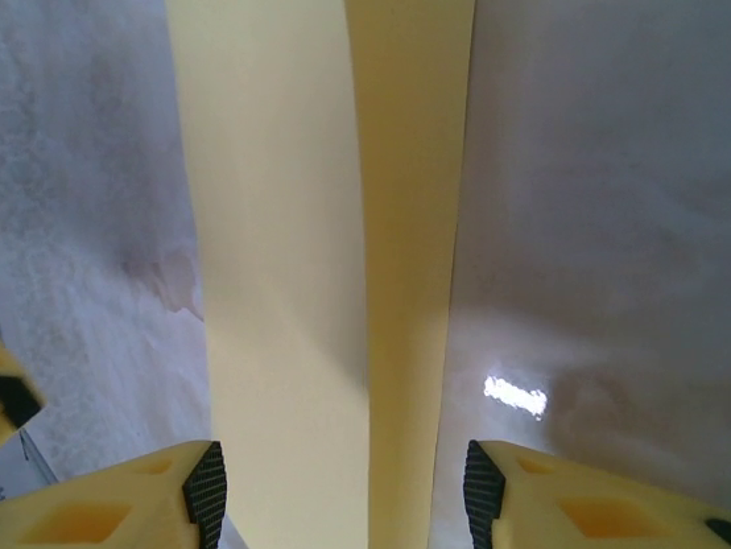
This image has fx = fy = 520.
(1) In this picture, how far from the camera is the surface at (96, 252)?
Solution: 266 millimetres
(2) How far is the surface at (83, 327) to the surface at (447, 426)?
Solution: 282 millimetres
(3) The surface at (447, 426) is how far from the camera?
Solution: 115 millimetres
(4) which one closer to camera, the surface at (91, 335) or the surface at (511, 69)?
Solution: The surface at (511, 69)
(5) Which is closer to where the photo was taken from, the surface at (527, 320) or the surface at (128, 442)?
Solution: The surface at (527, 320)
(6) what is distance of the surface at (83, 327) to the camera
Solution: 319 millimetres
